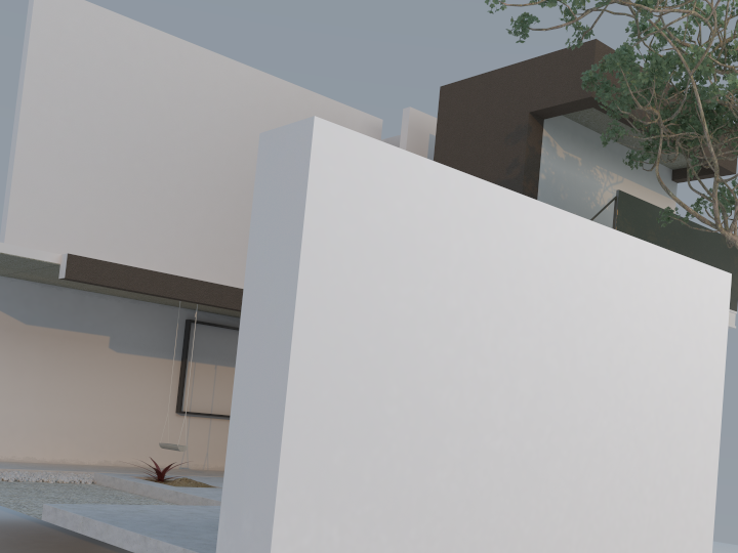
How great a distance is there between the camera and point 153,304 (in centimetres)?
1226

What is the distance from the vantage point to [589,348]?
19.5ft

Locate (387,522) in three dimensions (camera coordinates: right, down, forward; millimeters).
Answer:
(98, 1309, 4719)

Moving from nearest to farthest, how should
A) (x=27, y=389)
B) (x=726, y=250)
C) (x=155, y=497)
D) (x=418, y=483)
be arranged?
(x=418, y=483), (x=155, y=497), (x=27, y=389), (x=726, y=250)

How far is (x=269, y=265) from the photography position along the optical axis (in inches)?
184

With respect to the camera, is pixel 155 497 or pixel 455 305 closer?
pixel 455 305

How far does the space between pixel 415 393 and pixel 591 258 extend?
1819 millimetres

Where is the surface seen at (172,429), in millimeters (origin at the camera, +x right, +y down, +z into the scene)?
(-2660, 2077, 12287)

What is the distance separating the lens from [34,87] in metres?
11.5

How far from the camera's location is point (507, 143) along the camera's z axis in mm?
12175

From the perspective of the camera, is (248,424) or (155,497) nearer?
(248,424)

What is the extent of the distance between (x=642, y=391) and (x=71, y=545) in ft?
20.3

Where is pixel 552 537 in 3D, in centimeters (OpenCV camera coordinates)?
(117, 166, 559)

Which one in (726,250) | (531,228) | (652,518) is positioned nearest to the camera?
(531,228)

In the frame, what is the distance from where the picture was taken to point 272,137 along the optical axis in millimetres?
4860

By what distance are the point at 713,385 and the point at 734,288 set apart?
6618 mm

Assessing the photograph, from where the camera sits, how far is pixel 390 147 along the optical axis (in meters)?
4.90

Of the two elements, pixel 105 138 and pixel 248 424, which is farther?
pixel 105 138

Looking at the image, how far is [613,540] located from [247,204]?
8.55m

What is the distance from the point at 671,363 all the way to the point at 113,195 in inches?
312

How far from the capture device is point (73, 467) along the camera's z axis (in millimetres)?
10860

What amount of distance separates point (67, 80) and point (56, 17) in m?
0.75

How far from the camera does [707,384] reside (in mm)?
6903
